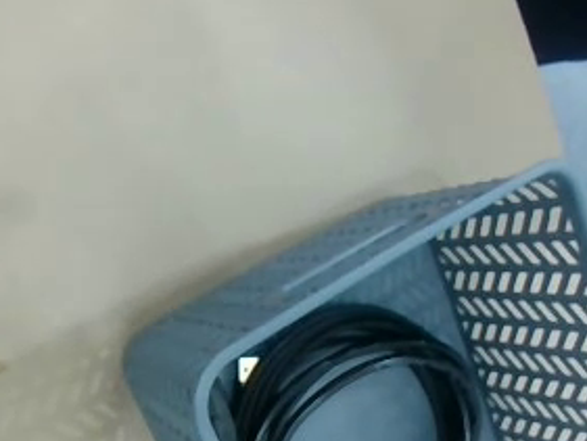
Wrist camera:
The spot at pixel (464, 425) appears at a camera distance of 41.6 centimeters.
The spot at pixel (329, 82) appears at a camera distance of 37.7 centimeters.
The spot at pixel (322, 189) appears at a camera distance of 37.2 centimeters.
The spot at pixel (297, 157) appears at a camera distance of 37.3 centimeters.
